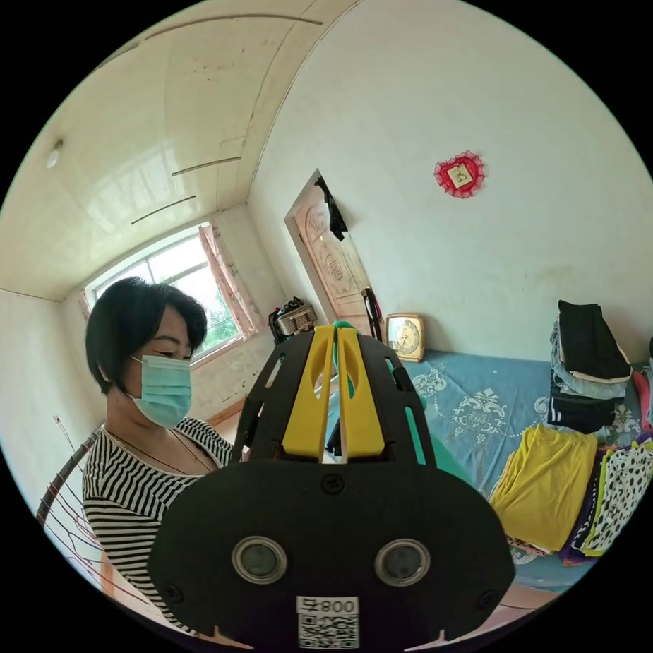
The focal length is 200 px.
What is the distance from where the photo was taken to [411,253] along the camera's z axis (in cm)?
111.0

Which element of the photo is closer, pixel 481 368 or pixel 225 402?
pixel 481 368

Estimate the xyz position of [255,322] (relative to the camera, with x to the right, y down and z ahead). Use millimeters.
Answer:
(-1115, -58, 2964)

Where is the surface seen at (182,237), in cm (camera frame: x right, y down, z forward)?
(-248.3, -153.2, 267.3)

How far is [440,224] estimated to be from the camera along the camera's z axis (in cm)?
86.1

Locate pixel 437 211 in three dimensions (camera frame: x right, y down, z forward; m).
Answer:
(0.579, -0.610, 0.838)

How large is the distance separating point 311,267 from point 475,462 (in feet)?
7.533

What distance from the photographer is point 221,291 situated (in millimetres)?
2697

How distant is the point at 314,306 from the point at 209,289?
6.069 ft

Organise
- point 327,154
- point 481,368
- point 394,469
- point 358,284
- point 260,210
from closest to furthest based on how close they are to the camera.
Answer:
point 394,469 < point 481,368 < point 327,154 < point 358,284 < point 260,210

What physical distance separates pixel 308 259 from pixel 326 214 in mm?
696

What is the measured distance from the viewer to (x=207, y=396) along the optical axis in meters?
2.705

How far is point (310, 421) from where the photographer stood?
66 millimetres

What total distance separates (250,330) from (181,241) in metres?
2.057

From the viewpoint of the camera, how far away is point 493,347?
878mm

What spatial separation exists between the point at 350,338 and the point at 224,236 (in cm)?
349.0

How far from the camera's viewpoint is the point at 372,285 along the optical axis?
5.026 ft

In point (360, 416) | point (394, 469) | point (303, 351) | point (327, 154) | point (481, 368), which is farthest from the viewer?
point (327, 154)

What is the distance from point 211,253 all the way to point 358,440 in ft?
11.082

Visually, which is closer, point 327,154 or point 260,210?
point 327,154

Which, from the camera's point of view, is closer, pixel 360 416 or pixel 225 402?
pixel 360 416

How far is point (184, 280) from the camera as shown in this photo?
9.105 feet

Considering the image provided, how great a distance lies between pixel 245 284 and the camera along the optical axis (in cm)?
293.9
